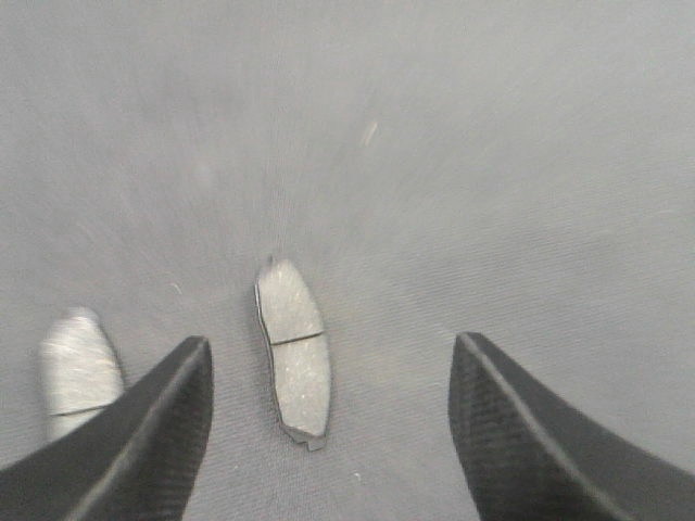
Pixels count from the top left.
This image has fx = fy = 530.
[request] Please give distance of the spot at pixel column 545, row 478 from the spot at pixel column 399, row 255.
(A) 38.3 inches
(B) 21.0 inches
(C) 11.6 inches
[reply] (C) 11.6 inches
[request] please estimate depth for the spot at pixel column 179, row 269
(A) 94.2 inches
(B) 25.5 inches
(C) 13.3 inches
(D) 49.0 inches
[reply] (C) 13.3 inches
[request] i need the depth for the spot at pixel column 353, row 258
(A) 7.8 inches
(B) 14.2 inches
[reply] (B) 14.2 inches
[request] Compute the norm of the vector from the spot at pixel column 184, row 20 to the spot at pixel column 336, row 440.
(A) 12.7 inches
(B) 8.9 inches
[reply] (A) 12.7 inches
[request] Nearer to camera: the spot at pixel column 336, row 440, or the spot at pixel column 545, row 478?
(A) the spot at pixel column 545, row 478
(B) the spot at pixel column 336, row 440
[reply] (A) the spot at pixel column 545, row 478
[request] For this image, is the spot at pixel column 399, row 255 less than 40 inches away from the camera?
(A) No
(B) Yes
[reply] (B) Yes
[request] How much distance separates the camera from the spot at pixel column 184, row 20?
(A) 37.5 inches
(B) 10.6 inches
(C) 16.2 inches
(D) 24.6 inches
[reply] (C) 16.2 inches
